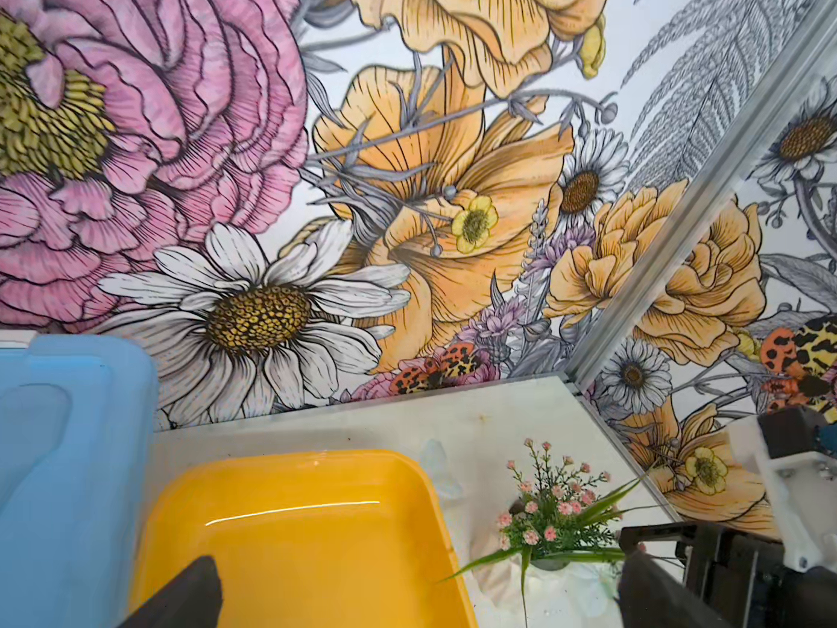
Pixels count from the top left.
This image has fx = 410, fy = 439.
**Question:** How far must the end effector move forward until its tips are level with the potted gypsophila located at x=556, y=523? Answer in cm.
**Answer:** 19cm.

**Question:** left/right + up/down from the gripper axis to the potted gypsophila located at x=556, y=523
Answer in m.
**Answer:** Move the gripper 0.11m to the right and 0.20m down.

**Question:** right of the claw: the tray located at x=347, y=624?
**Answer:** nope

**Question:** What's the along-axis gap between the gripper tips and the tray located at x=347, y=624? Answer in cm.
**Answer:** The tray located at x=347, y=624 is 16cm ahead.

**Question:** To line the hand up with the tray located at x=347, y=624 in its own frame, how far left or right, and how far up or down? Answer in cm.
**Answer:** The alignment correction needed for the tray located at x=347, y=624 in the end effector's frame is 7cm to the left and 29cm down.

